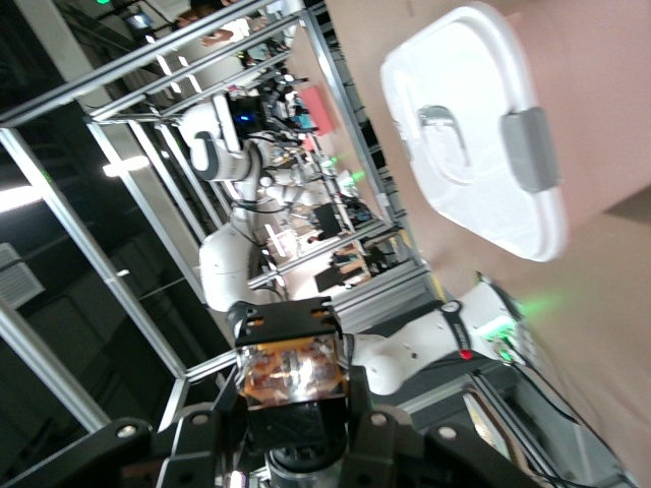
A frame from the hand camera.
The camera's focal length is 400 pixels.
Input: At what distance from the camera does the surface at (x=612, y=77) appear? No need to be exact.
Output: Approximately 31 centimeters.
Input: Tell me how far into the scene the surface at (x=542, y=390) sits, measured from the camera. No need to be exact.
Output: I'd estimate 95 centimeters.
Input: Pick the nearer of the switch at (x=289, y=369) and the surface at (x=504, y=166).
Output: The switch at (x=289, y=369) is closest.
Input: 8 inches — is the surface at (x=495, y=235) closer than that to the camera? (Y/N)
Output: N
